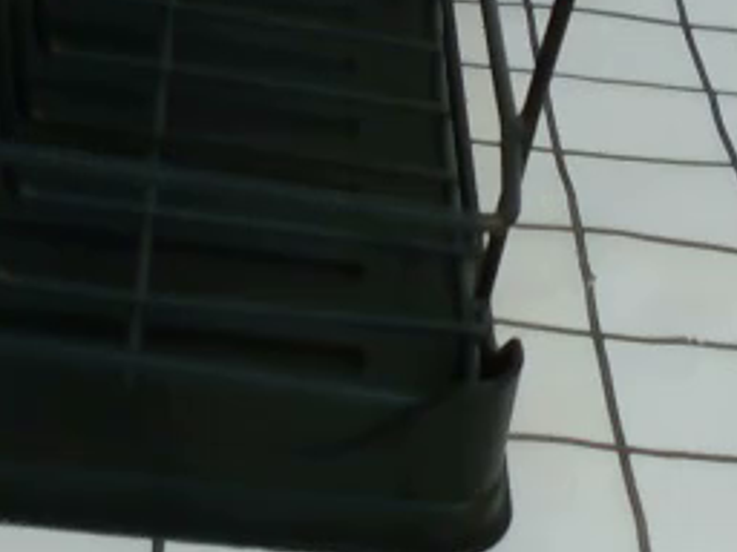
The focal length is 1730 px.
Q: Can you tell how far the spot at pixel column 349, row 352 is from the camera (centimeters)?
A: 39.3 cm
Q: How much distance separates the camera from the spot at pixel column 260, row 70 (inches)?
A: 18.9 in
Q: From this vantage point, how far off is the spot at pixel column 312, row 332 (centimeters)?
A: 39.5 cm
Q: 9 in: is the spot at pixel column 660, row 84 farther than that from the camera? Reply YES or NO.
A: YES
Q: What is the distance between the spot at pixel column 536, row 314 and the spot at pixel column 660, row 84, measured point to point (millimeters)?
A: 122 mm
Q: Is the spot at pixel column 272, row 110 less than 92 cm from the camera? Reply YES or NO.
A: YES
